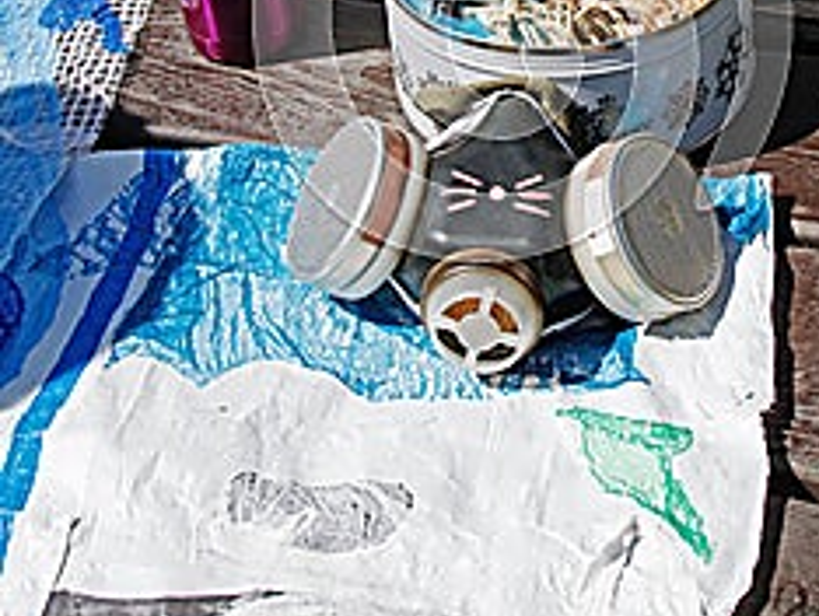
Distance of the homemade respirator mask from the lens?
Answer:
Approx. 1.59 m
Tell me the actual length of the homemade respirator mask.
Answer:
Approx. 0.21 m
